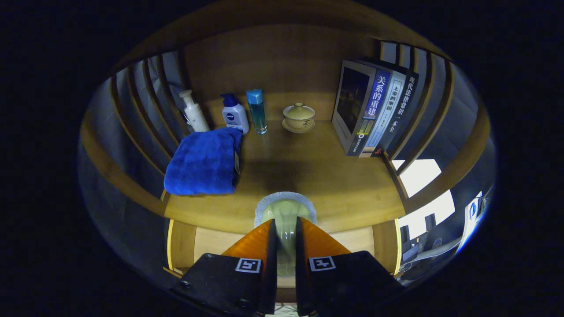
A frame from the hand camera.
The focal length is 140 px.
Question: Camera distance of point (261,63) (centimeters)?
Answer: Looks like 27.7 centimeters.

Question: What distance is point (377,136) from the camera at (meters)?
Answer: Somewhere near 0.274 meters.

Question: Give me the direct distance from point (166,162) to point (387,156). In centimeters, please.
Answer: 55.1 centimeters

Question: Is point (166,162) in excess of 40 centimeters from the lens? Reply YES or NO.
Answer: NO

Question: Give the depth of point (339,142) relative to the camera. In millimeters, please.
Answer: Depth: 376 millimeters.

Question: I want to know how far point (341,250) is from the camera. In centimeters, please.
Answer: The camera is 7.1 centimeters from point (341,250).

